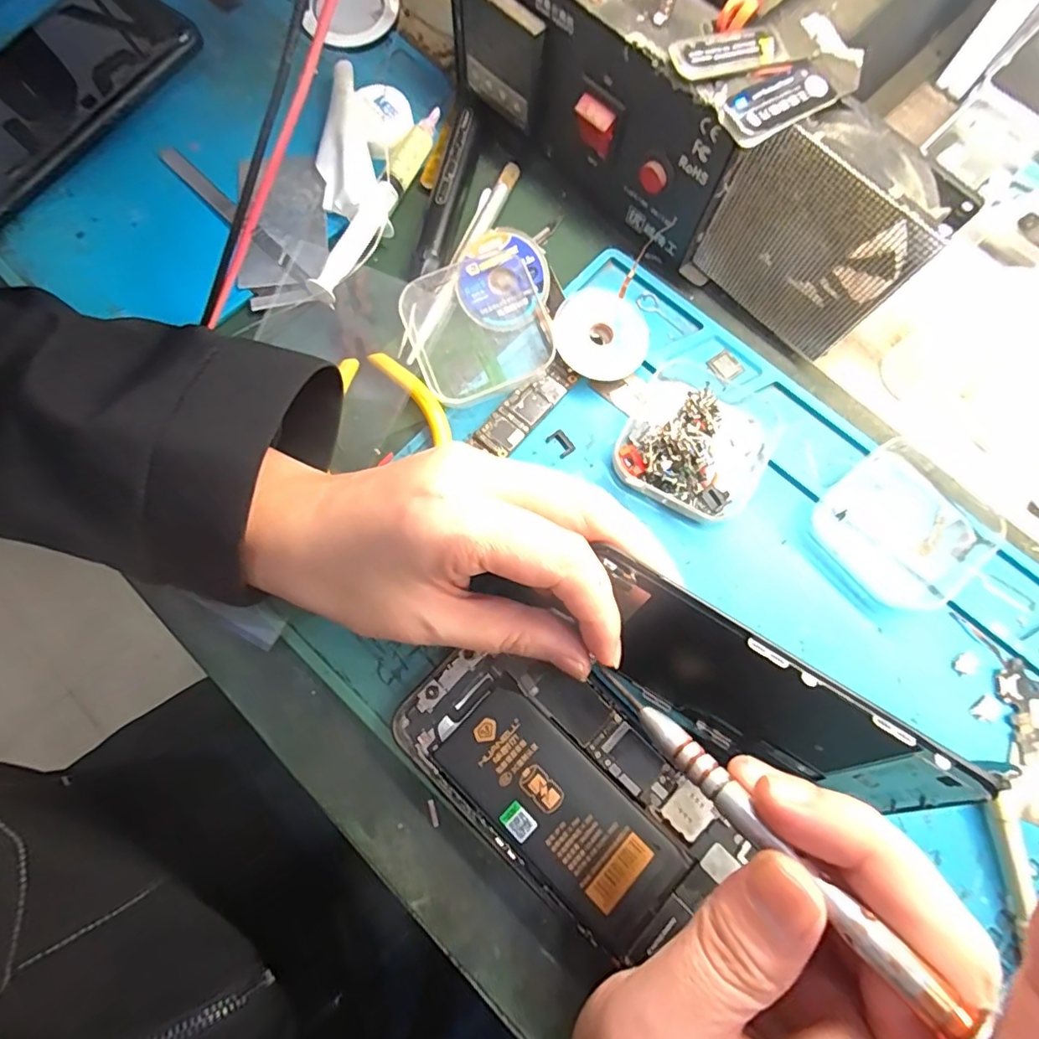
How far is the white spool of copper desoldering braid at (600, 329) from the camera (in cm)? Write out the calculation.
Edge pixels: (553, 334), (649, 334)
Physical size ≈ 4.6 cm
Apparent size = 649 − 553 = 96 px
Focal length ≈ 540 px
Distance = focal length × physical size ÷ apparent size = 540 × 4.6 ÷ 96 = 25.9 cm
